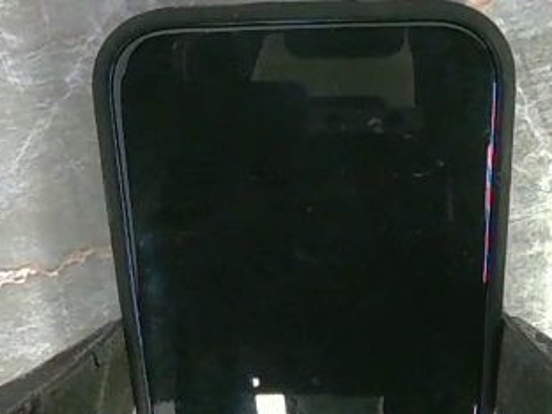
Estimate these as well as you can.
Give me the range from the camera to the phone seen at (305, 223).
134 millimeters
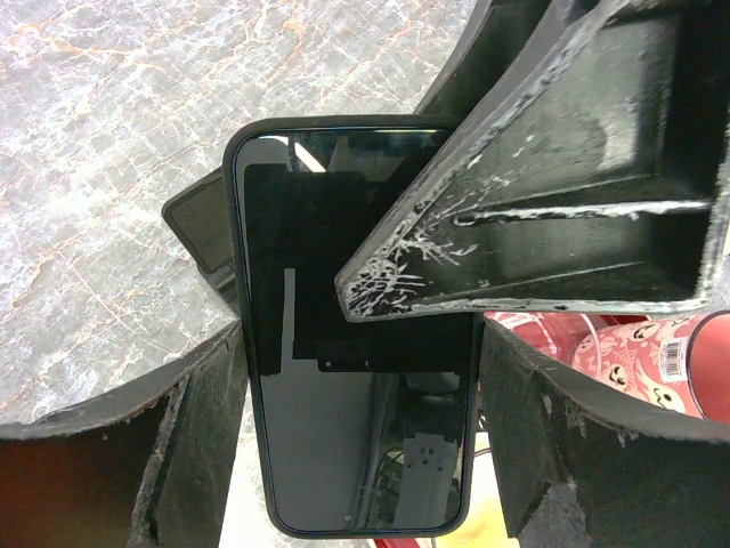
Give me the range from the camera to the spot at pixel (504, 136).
90 millimeters
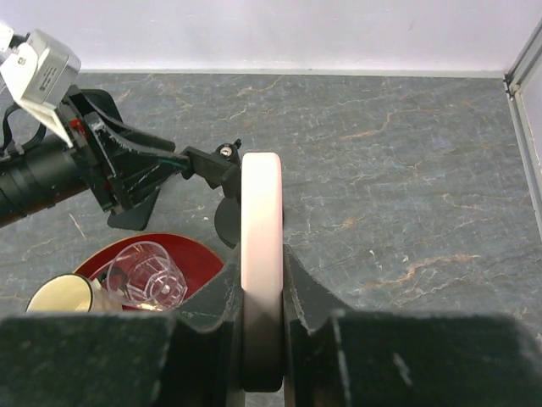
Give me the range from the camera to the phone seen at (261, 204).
99 millimeters
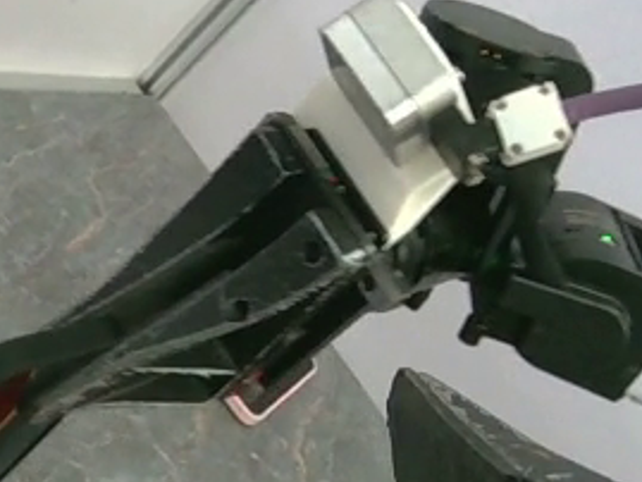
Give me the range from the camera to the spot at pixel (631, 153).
874 millimeters
